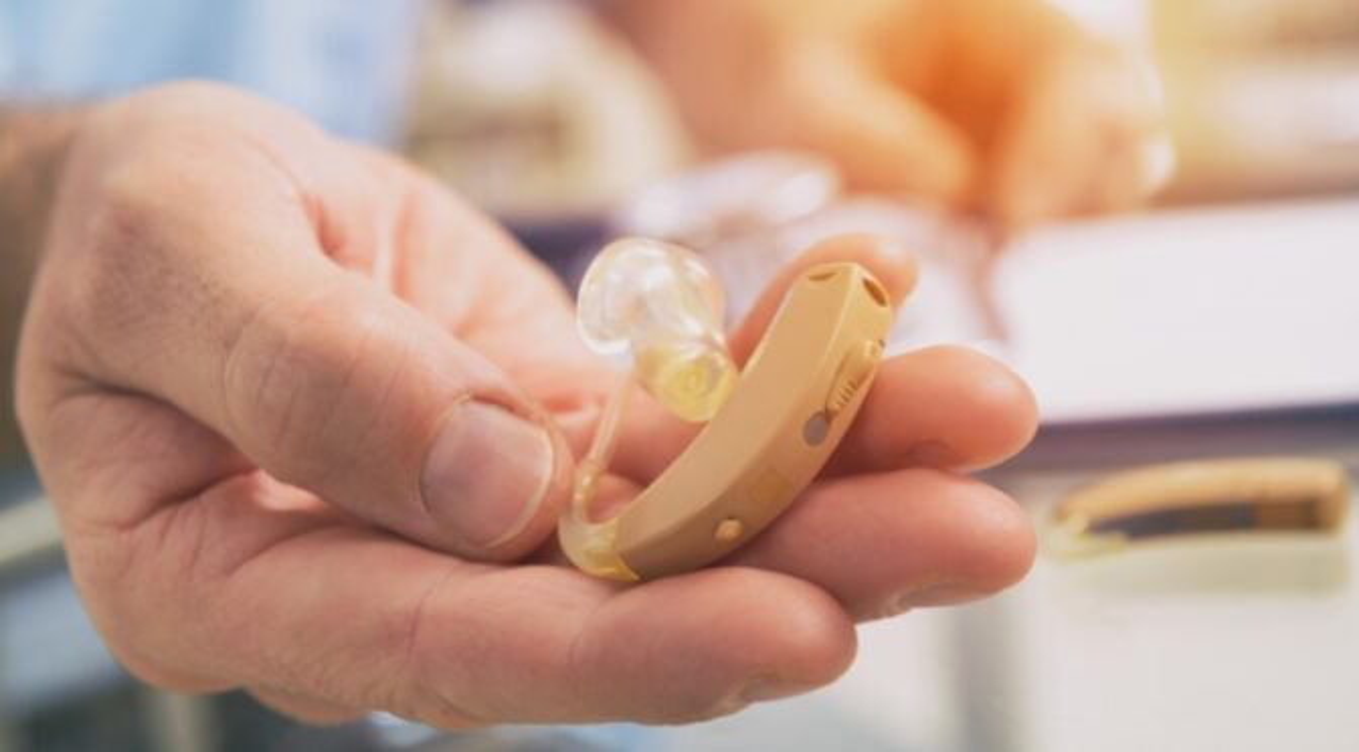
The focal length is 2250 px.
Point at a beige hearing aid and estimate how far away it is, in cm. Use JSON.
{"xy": [741, 411], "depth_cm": 24.0}
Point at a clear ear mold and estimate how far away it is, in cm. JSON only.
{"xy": [660, 324], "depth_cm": 26.2}
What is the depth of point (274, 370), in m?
0.250
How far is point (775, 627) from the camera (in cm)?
22.1
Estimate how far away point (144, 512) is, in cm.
27.6
